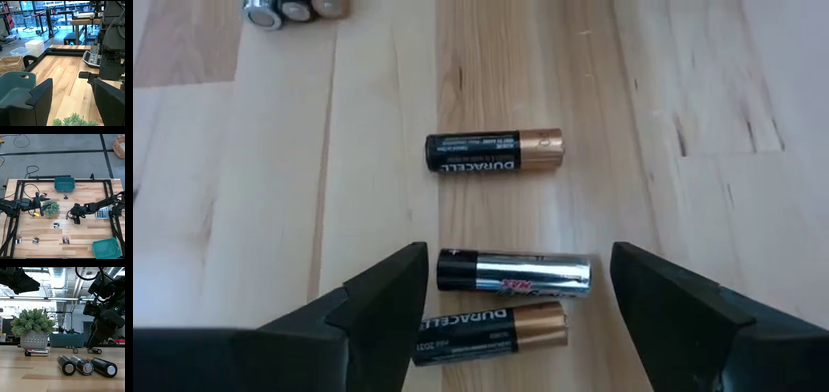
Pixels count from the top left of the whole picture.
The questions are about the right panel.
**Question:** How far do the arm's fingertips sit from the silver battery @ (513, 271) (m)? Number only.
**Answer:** 0.006

